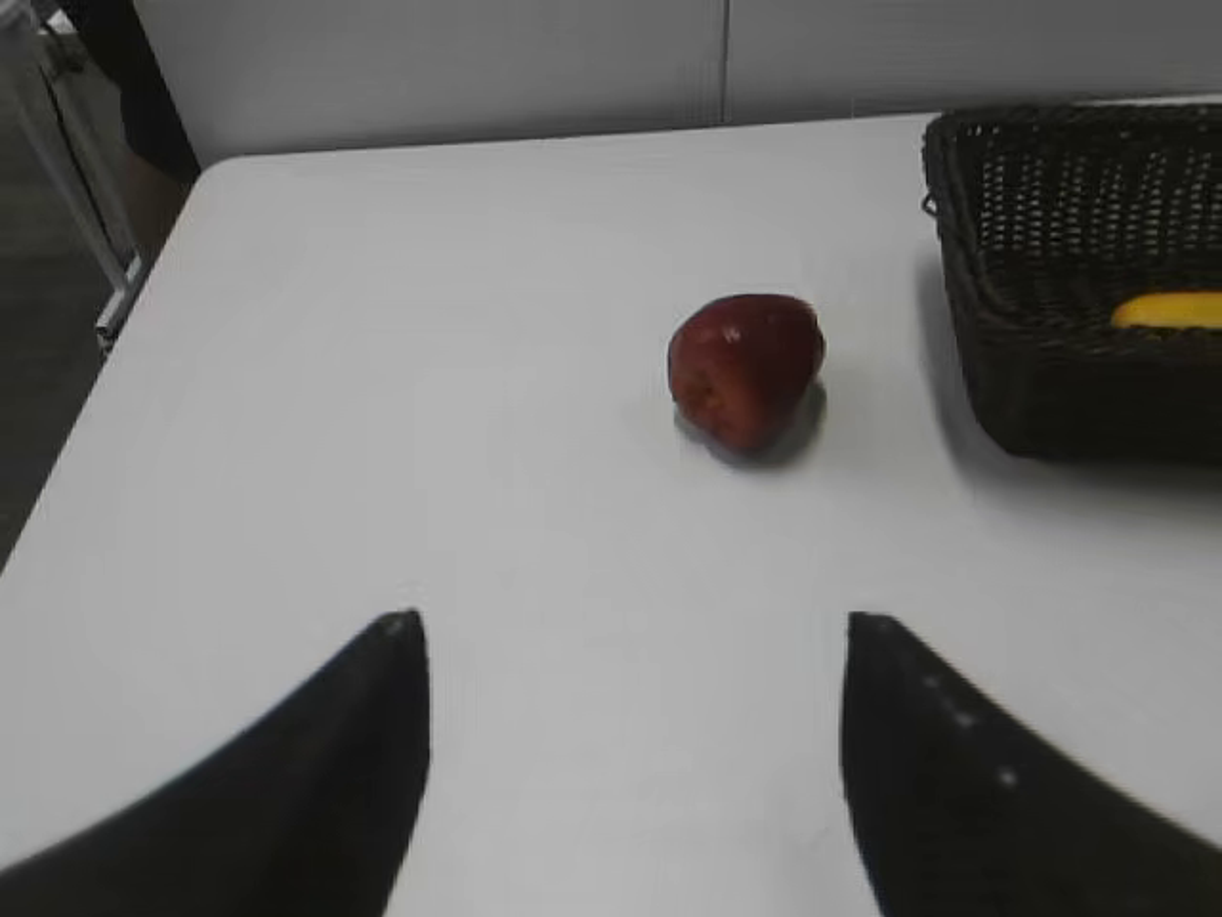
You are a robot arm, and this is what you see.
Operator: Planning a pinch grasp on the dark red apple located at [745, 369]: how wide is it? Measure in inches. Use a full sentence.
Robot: The dark red apple located at [745, 369] has a width of 2.6 inches.
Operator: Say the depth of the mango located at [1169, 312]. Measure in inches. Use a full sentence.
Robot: From the lens, the mango located at [1169, 312] is about 18.1 inches away.
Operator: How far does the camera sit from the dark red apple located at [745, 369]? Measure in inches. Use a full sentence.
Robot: The distance between the lens and the dark red apple located at [745, 369] is 16.8 inches.
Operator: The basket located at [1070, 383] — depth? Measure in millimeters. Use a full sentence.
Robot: From where the picture was taken, the basket located at [1070, 383] is about 405 millimeters away.
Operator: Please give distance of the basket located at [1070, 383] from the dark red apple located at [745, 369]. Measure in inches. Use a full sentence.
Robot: The 3D distance between the basket located at [1070, 383] and the dark red apple located at [745, 369] comes to 5.4 inches.
